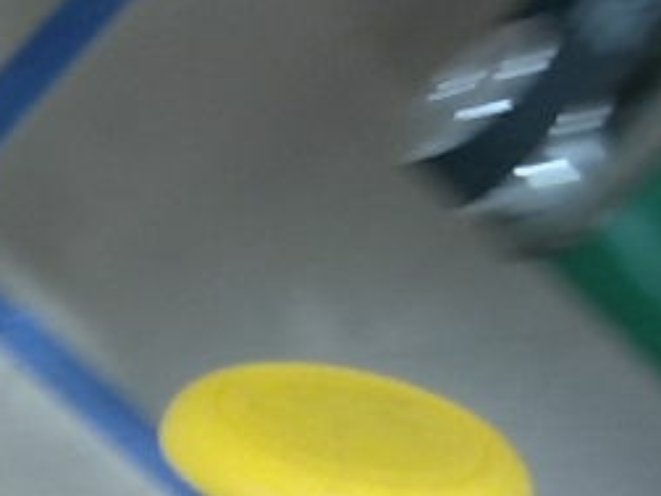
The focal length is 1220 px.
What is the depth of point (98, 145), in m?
0.246
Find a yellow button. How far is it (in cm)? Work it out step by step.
Position in the image: (347, 471)
Edges: (169, 455), (529, 488)
Span in the image = sqrt((529 - 169)^2 + (488 - 455)^2) = 362 px
Real span ≈ 3.9 cm
Depth = focal length * real span / span in the image = 1220 * 3.9 / 362 = 13.1 cm
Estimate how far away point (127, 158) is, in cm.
24.7
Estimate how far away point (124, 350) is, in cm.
25.7
